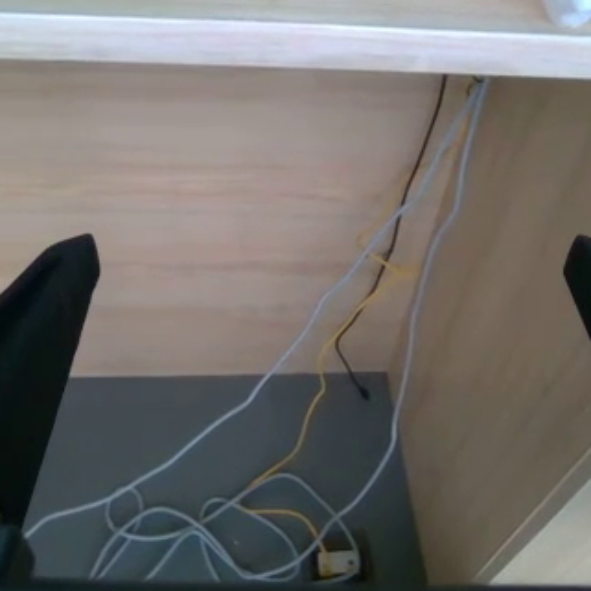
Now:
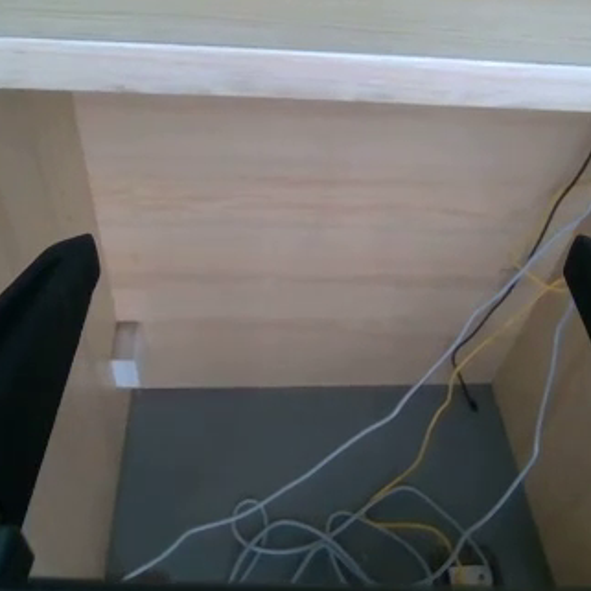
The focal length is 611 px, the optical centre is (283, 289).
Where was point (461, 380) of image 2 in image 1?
[347, 368]
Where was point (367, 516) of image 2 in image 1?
[242, 503]
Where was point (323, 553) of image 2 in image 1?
[193, 539]
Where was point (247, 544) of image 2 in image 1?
[117, 530]
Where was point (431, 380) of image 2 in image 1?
[324, 369]
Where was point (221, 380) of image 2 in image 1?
[111, 368]
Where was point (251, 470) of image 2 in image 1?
[131, 456]
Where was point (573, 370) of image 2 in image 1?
[434, 356]
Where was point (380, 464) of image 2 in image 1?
[261, 451]
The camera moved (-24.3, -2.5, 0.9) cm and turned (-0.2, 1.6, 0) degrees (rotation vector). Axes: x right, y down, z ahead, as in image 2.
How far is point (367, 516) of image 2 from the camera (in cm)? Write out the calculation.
In image 1: (242, 503)
Lens distortion: small
Corrected for the turn = (242, 503) rotated by (0.2, -1.6, 0) degrees = (225, 501)
Parallax in x = 225 − 367 = -142 px
Pixels from centre = 225 − 283 = -58 px
Depth = (focal length × move right − pixels from centre × move ahead) / parallax = (611 × (-24.3) − (-58) × 0.9) / (-142) = (-14847.3 − (-52.2)) / (-142) = -14795.1 / (-142) = 104.2 cm
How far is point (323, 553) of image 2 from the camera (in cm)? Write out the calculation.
In image 1: (193, 539)
Lens distortion: small
Corrected for the turn = (193, 539) rotated by (0.2, -1.6, 0) degrees = (176, 538)
Parallax in x = 176 − 323 = -147 px
Pixels from centre = 176 − 283 = -107 px
Depth = (focal length × move right − pixels from centre × move ahead) / parallax = (611 × (-24.3) − (-107) × 0.9) / (-147) = (-14847.3 − (-96.3)) / (-147) = -14751 / (-147) = 100.3 cm
